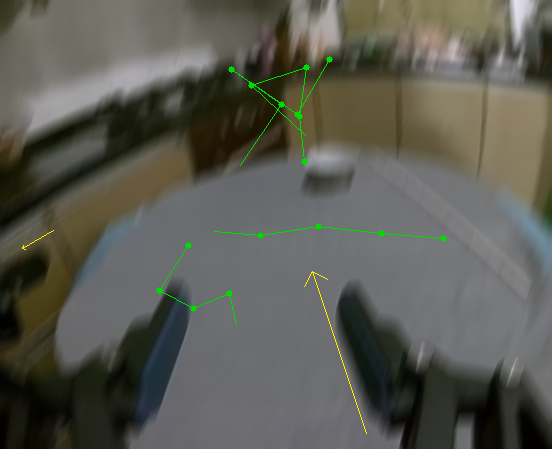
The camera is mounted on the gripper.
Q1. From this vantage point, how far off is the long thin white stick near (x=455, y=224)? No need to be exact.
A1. Approx. 53 cm

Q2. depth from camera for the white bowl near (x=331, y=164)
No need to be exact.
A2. Approx. 76 cm

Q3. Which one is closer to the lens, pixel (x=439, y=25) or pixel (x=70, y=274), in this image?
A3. Pixel (x=70, y=274)

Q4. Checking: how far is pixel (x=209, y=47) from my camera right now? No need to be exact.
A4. Approx. 163 cm

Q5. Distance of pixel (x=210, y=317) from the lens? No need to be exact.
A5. Approx. 43 cm

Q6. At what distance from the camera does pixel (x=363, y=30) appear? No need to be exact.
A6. Approx. 180 cm

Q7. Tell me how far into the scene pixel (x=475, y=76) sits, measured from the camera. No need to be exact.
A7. Approx. 118 cm

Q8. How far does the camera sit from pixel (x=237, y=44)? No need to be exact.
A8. Approx. 183 cm

